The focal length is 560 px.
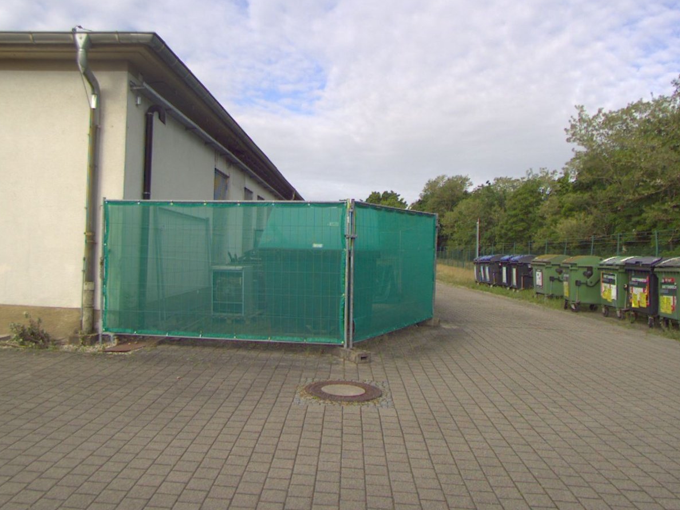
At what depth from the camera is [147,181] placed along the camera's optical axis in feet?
29.4

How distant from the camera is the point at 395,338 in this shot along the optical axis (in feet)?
28.8

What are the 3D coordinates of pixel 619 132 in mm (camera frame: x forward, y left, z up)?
(52459, -24624, 10486)

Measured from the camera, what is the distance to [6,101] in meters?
7.72

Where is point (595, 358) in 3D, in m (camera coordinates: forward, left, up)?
(7.90, -3.38, -1.32)

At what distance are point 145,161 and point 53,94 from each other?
62.8 inches

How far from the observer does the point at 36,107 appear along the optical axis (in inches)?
305

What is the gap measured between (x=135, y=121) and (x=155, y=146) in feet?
3.08

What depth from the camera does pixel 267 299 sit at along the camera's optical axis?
8.63 metres

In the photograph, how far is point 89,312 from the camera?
7.76m

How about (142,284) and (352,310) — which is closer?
(352,310)

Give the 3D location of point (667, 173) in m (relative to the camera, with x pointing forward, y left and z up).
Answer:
(40.48, -22.06, 5.34)

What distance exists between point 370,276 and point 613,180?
46.1m

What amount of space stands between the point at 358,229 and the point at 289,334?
1659 mm

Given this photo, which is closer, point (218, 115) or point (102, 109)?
point (102, 109)

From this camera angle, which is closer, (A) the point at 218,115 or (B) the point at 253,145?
(A) the point at 218,115

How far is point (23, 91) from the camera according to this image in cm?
777

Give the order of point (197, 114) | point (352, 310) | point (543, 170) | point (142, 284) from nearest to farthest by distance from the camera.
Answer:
point (352, 310) < point (142, 284) < point (197, 114) < point (543, 170)

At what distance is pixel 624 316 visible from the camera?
13078 mm

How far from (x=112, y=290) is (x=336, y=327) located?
3232 mm

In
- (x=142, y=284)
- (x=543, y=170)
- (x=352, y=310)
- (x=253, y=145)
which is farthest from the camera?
(x=543, y=170)

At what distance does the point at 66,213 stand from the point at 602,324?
9975mm

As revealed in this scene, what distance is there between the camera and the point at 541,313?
43.4 feet
